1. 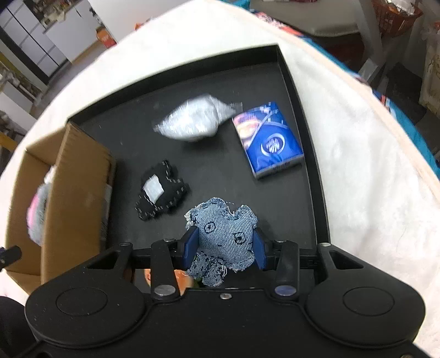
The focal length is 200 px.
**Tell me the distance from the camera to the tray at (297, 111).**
19.3 cm.

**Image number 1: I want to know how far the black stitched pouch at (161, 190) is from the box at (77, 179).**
9.7 cm.

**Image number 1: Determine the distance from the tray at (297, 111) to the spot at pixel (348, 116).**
6.1 cm.

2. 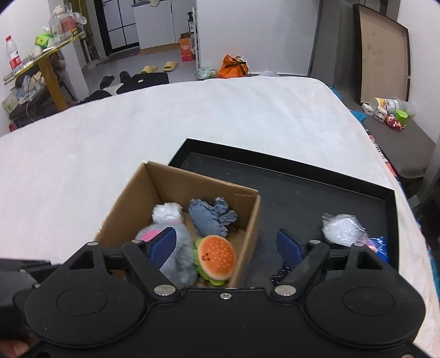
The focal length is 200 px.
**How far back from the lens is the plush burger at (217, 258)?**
22.1 cm.

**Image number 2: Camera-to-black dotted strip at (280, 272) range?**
24.6 cm.

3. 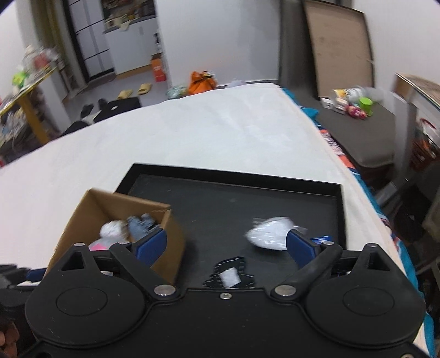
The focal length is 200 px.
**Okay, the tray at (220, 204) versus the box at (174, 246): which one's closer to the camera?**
The box.

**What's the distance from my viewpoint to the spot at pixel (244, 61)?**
138.5 cm.

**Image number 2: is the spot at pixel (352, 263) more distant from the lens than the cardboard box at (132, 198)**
No.

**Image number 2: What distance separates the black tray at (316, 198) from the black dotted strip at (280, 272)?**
13.9 cm.

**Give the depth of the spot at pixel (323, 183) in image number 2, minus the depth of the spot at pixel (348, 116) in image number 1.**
14.2 cm.

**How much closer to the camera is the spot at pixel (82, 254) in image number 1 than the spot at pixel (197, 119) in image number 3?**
36.7 cm.

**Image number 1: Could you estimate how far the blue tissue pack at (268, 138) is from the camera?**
18.7 cm.

